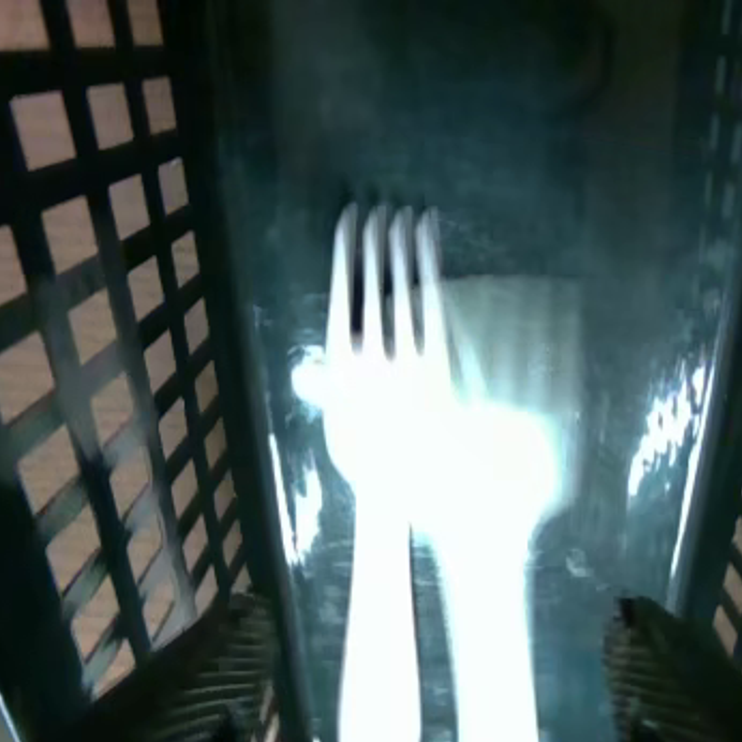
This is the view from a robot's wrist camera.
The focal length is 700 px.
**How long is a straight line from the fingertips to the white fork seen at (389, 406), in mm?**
58 millimeters

